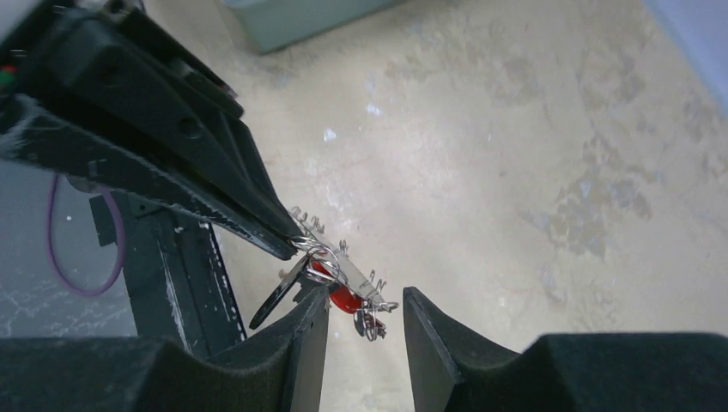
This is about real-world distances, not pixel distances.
From pixel <421, 129> to pixel <509, 135> it is 0.12 m.
Looking at pixel <639, 84> and pixel <415, 268>, the camera sits closer to pixel <415, 268>.
The direct distance between pixel <73, 315> and pixel <639, 84> works out to 0.79 m.
